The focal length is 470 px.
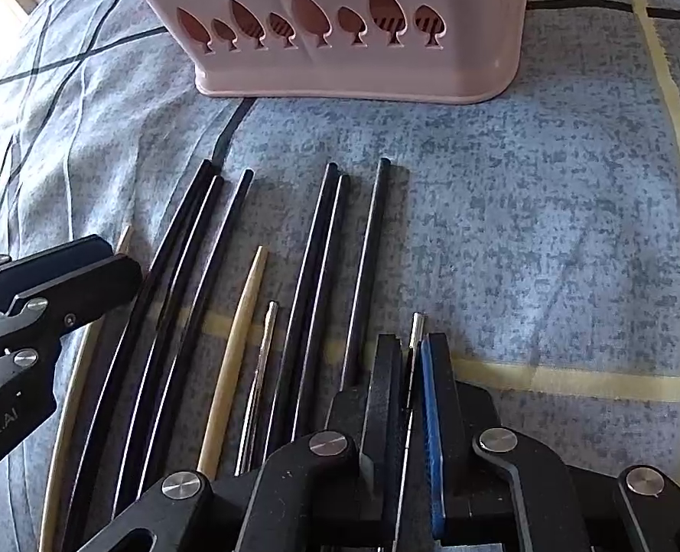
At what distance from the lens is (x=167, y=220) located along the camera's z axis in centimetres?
17.8

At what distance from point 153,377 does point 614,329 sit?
0.478ft

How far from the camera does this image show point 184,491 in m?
0.064

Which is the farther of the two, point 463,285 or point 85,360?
point 85,360

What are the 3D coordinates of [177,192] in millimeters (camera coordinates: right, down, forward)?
(-67, -32, 182)

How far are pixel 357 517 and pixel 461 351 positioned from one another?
0.230 ft

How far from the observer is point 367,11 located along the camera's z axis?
0.137 metres

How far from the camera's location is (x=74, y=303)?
0.142 m

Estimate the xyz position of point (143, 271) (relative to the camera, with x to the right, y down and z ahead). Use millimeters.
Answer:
(-76, 0, 172)

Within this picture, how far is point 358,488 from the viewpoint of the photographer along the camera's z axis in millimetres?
69

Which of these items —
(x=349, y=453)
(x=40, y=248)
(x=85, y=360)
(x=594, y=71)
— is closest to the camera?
(x=349, y=453)

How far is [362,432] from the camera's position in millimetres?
80

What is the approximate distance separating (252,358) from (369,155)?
0.078m

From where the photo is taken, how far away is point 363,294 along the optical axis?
13.8cm

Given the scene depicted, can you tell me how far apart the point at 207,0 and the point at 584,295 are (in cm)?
16.4

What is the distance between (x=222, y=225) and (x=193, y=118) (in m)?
0.071

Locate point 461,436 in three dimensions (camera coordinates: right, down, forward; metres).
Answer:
(0.020, 0.028, 0.075)

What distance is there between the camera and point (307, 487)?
6.6cm

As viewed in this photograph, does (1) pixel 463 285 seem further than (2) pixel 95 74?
No

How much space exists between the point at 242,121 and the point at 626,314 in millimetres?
159

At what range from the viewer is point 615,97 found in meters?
0.135

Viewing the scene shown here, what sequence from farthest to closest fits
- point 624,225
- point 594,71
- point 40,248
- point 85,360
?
point 40,248 > point 85,360 > point 594,71 > point 624,225

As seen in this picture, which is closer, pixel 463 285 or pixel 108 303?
pixel 463 285
